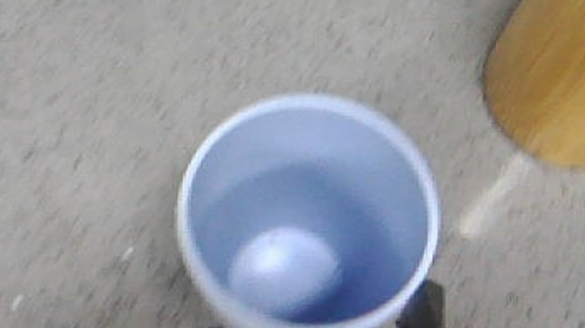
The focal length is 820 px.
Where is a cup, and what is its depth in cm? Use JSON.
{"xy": [307, 211], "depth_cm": 33.0}
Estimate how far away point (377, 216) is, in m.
0.289
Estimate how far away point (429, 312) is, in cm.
12.3
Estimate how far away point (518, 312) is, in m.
0.355
